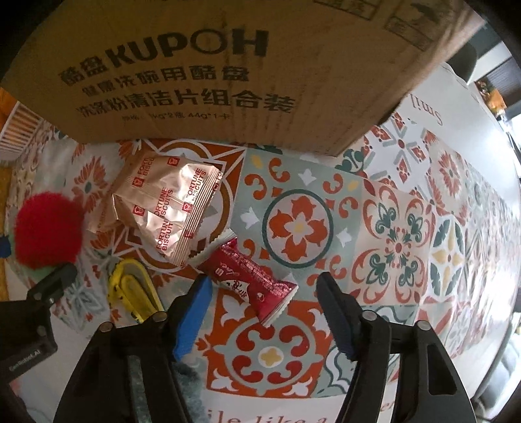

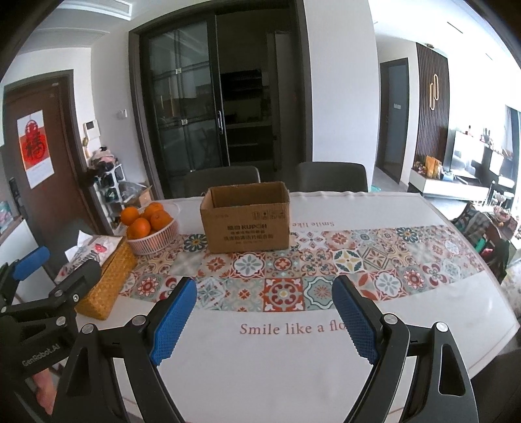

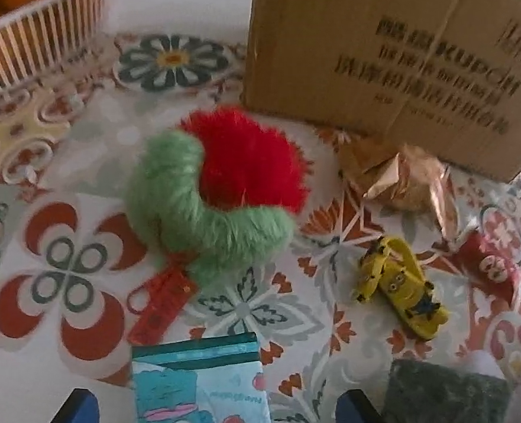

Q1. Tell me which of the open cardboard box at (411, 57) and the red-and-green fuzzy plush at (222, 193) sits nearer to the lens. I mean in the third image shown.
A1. The red-and-green fuzzy plush

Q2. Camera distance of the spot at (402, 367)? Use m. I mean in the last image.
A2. 0.142m

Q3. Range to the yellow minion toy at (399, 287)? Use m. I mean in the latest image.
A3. 0.176m

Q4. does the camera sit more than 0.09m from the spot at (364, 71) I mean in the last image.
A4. Yes

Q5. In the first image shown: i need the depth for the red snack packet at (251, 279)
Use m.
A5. 0.114m

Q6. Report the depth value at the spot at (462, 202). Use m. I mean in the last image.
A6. 0.246m

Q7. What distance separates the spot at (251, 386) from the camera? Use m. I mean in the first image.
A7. 0.127m

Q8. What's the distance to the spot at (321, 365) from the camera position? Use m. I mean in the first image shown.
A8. 0.132m

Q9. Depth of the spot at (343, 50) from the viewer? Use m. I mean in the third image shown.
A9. 0.201m

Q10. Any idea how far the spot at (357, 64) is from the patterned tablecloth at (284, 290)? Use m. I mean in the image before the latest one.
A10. 1.737m

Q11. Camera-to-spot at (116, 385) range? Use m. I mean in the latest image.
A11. 0.143m

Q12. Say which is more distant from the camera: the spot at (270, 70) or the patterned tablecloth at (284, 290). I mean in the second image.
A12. The spot at (270, 70)

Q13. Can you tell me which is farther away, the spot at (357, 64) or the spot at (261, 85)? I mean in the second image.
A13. The spot at (261, 85)

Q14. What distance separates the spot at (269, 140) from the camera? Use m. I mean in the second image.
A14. 3.278m

